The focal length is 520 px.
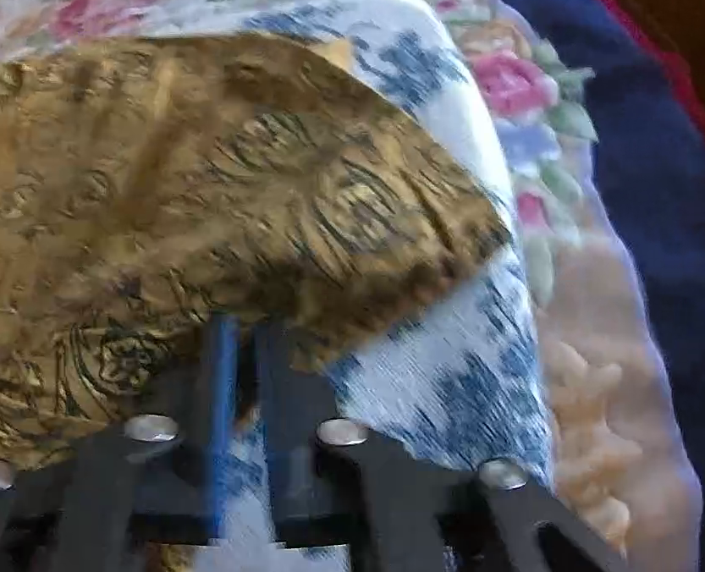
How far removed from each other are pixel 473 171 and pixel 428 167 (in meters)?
0.03

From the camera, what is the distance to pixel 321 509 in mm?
72

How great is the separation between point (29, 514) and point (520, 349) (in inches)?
4.62

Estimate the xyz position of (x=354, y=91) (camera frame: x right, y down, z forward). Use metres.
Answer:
(0.002, -0.059, 0.152)

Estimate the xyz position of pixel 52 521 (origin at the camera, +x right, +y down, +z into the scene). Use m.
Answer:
(-0.041, 0.037, 0.062)

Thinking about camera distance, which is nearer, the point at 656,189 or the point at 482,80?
the point at 656,189

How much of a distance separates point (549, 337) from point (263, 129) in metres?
0.33

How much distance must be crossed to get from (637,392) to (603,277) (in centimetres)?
10.5

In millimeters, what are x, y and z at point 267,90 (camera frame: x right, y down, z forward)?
(-27, -64, 162)

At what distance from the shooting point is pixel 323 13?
214 millimetres

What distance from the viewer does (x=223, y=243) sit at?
0.424 ft

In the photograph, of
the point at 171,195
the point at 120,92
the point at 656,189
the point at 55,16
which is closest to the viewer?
the point at 171,195

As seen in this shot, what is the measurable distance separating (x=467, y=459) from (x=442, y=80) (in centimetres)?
13.3

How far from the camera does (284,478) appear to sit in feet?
0.25

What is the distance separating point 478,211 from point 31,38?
3.476ft

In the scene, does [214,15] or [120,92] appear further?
[214,15]

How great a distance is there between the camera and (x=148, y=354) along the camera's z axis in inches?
4.78

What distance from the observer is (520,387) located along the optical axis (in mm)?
129

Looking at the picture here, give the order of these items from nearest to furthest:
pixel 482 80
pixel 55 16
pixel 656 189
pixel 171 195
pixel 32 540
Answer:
pixel 32 540 < pixel 171 195 < pixel 656 189 < pixel 482 80 < pixel 55 16

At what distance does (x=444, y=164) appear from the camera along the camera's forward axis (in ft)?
0.47

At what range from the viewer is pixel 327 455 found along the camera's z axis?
0.261 ft

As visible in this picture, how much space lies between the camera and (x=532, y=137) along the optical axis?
511mm

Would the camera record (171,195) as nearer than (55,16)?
Yes
